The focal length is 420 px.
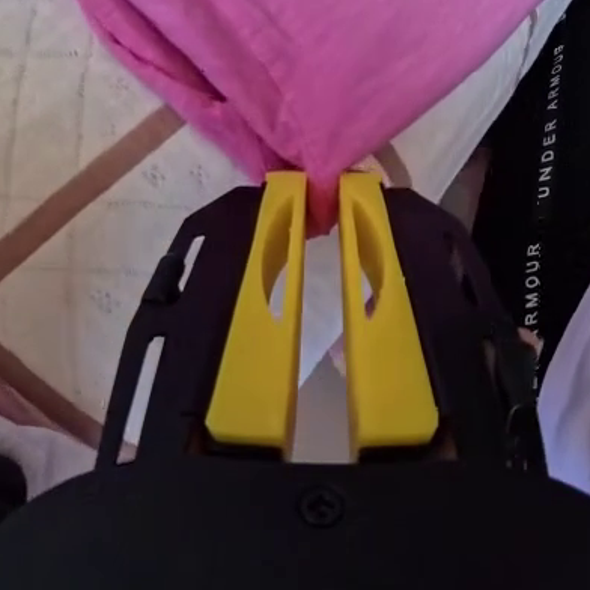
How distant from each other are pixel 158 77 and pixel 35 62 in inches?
2.15

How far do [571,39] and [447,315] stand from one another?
0.501m

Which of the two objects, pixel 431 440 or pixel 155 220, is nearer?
pixel 431 440

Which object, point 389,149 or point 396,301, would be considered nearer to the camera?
point 396,301

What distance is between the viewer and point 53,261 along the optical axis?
0.151 m

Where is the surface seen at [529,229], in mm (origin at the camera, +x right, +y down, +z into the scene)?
(233, -55, 380)

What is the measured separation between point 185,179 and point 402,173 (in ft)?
0.371

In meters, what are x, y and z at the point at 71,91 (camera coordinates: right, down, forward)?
(-0.091, -0.077, 0.141)

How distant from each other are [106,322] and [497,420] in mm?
146

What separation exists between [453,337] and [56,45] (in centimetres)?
17.7

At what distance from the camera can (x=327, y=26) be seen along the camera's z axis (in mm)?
165

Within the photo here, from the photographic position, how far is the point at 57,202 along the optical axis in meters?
0.148

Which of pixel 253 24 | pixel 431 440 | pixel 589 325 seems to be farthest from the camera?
pixel 589 325

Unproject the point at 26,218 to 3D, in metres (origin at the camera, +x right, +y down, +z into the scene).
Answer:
(-0.105, -0.024, 0.145)

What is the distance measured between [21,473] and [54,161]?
0.113 metres

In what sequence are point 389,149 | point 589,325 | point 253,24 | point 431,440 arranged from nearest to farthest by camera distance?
point 431,440
point 253,24
point 389,149
point 589,325

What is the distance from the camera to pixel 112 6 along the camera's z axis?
0.434 feet

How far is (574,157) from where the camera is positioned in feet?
1.168

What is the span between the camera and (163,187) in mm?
163

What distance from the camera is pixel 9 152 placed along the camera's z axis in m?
0.138

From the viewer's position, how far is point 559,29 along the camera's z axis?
377 mm

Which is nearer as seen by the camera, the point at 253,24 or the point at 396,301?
the point at 396,301

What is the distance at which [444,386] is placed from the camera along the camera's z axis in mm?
73
